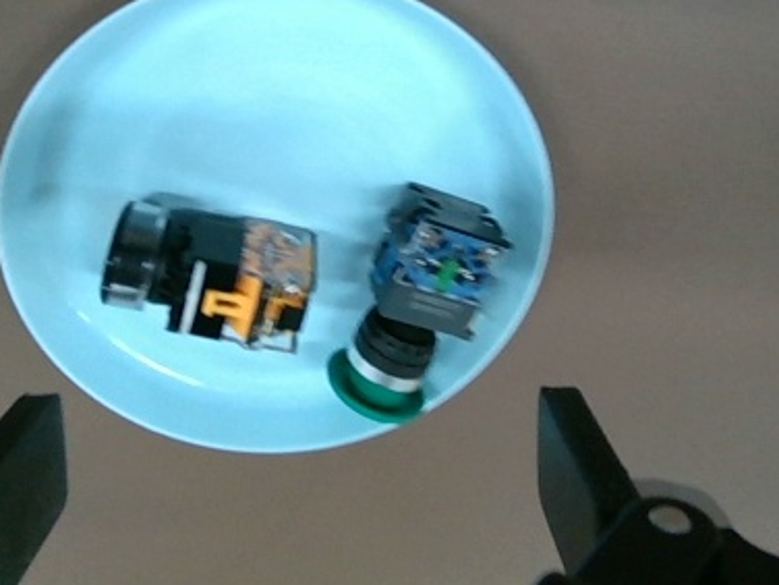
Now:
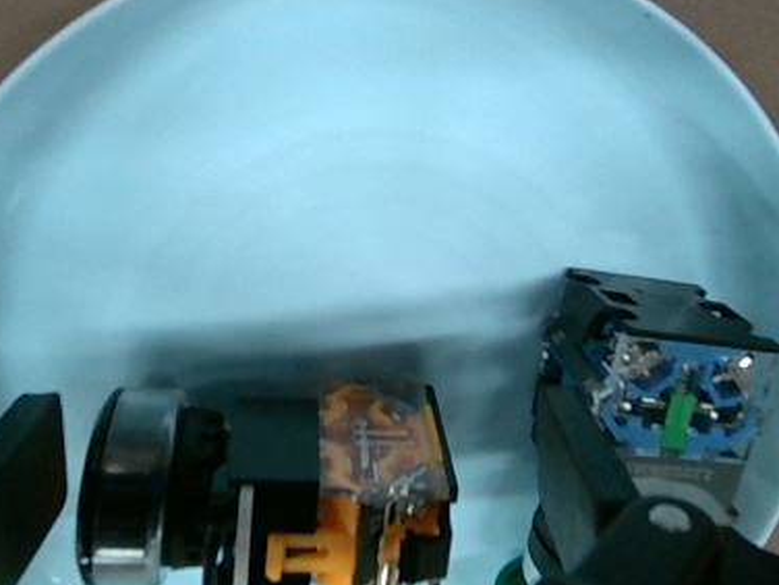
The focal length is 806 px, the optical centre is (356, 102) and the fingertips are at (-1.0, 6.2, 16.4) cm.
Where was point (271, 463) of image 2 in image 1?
[214, 252]
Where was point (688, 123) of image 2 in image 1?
[495, 112]
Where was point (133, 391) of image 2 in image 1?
[140, 203]
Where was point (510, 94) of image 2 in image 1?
[393, 75]
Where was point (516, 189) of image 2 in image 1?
[388, 129]
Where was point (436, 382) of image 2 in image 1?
[318, 231]
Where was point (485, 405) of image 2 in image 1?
[346, 252]
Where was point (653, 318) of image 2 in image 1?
[447, 217]
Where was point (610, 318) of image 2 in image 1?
[420, 212]
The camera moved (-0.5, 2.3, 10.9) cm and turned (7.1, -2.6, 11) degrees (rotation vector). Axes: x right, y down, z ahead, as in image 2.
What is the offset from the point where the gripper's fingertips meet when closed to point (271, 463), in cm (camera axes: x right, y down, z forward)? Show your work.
Match in image 1: (214, 252)
Lens distortion: small
Corrected for the turn = (214, 252) rotated by (-7.1, 2.6, -11) degrees = (289, 378)
Shift in y = 378 - 463 = -85 px
Pixels from centre = 378 - 102 = 276 px
Depth = (focal length * move down - pixels from centre * move ahead) / shift = (806 * 2.3 - 276 * 10.9) / (-85) = (1853.8 - 3008.4) / (-85) = -1154.6 / (-85) = 13.6 cm
Right of the camera = (x - centre x) * depth / focal length = (271 - 356) * 13.6 / 806 = -1.4 cm
Down from the camera = (y - centre y) * depth / focal length = (463 - 102) * 13.6 / 806 = 6.1 cm
Offset = (right, down, depth) - fingertips = (-1.4, 6.1, 13.6) - (-1.0, 6.2, 16.4) = (-0.4, -0.1, -2.8) cm
Between the fingers? maybe
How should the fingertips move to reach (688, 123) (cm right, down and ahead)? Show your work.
Match in image 1: (495, 112)
Lens distortion: small
Corrected for the turn = (495, 112) rotated by (-7.1, 2.6, -11) degrees = (543, 182)
Shift in x = 543 - 688 = -145 px
Pixels from centre = 543 - 356 = 187 px
Depth = (focal length * move right - pixels from centre * move ahead) / shift = (806 * (-0.5) - 187 * 10.9) / (-145) = (-403 - 2038.3) / (-145) = -2441.3 / (-145) = 16.8 cm
Right of the camera = (x - centre x) * depth / focal length = (688 - 356) * 16.8 / 806 = 6.9 cm
Down from the camera = (y - centre y) * depth / focal length = (123 - 102) * 16.8 / 806 = 0.4 cm
Offset = (right, down, depth) - fingertips = (6.9, 0.4, 16.8) - (-1.0, 6.2, 16.4) = (7.9, -5.8, 0.4) cm
Between the fingers? no
